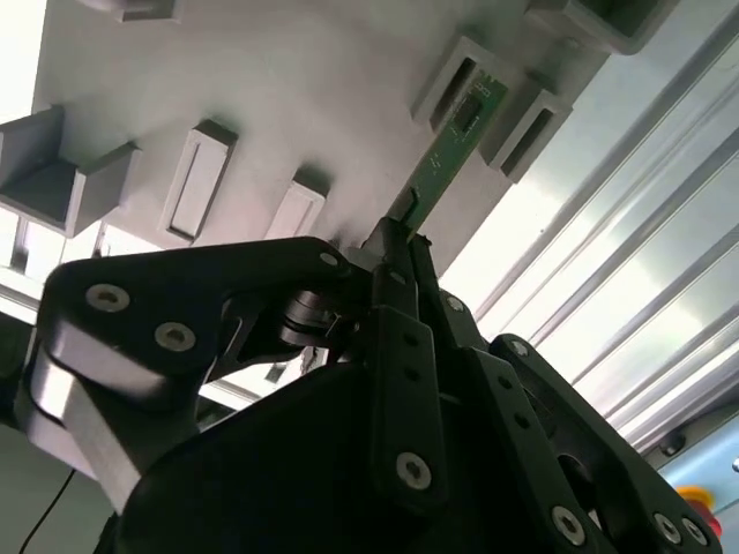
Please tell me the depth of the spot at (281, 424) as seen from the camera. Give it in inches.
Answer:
2.8 in.
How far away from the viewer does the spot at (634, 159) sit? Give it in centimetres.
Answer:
21.0 cm.
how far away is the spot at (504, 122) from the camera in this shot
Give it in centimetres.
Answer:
18.9 cm.
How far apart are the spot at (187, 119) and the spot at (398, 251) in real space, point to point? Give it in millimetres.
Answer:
124 mm.
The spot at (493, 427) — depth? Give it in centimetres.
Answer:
8.2 cm.
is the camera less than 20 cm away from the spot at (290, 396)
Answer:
Yes.
